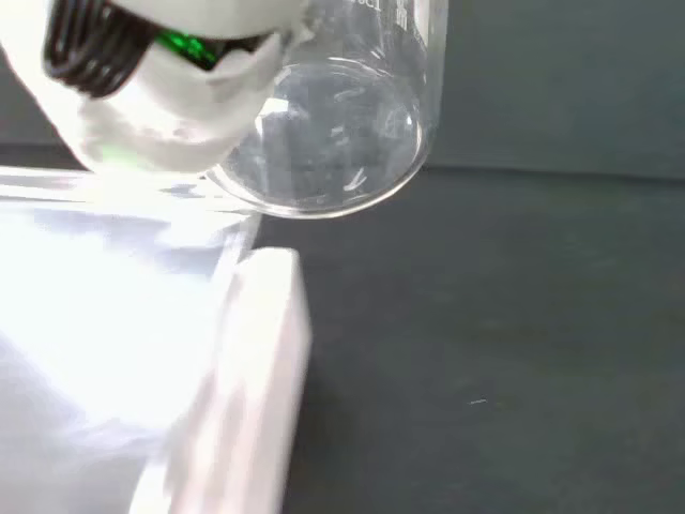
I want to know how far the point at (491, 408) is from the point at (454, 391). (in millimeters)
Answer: 16 millimeters.
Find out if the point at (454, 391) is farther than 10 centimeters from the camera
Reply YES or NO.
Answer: YES.
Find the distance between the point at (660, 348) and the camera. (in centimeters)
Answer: 27.3 centimeters.
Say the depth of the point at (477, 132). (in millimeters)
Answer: 393 millimeters.
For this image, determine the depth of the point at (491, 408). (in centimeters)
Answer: 25.5 centimeters.
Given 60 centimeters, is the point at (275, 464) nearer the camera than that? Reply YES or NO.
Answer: YES.
